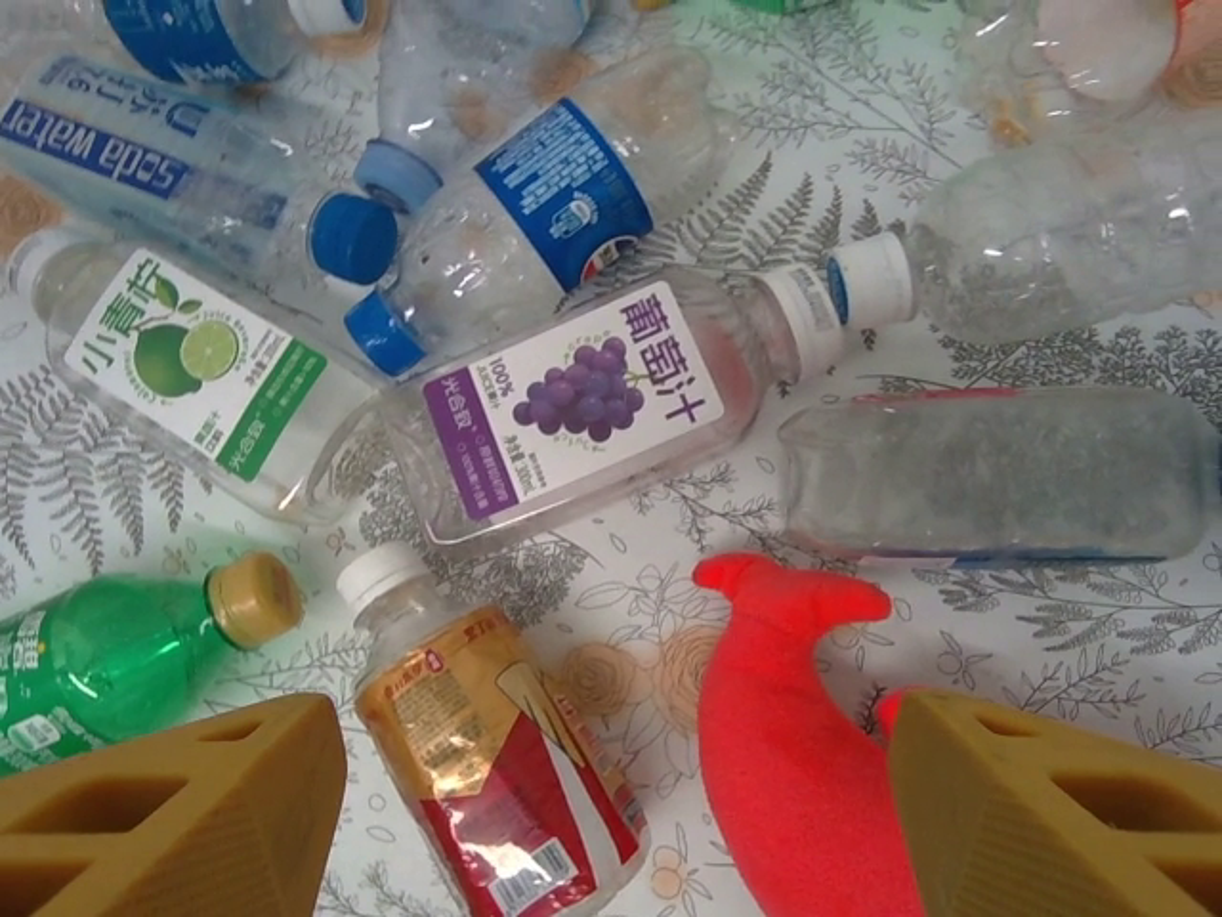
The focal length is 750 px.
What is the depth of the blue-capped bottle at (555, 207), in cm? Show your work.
True span ≈ 15.2 cm
Edge pixels: (360, 347), (708, 98)
Span in the image = √((708 - 360)² + (347 - 98)²) = 428 px
Distance from the camera = focal length × true span / span in the image = 750 × 15.2 / 428 = 26.6 cm
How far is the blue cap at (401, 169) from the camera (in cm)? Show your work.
True span ≈ 2.0 cm
Edge pixels: (386, 200), (410, 153)
Span in the image = √((410 - 386)² + (200 - 153)²) = 53 px
Distance from the camera = focal length × true span / span in the image = 750 × 2.0 / 53 = 28.3 cm
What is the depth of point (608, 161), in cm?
25.2
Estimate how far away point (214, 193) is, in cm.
27.0
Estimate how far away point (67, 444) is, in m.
0.318
